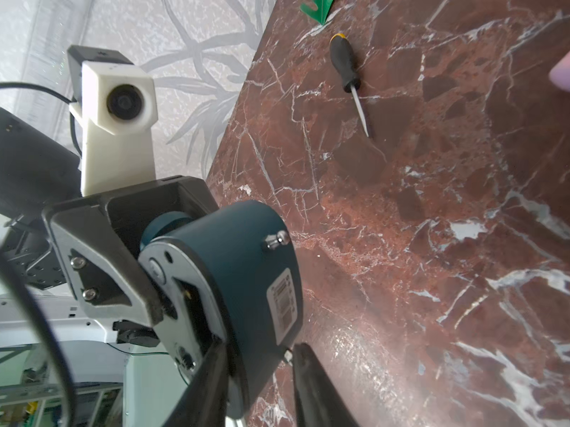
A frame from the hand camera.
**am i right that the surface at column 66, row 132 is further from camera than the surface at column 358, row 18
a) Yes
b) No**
a

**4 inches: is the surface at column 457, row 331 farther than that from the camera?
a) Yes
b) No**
a

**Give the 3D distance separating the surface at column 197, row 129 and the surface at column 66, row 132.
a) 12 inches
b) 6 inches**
a

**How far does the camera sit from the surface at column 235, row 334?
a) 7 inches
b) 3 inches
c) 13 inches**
b

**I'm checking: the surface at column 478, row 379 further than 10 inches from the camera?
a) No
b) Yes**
a

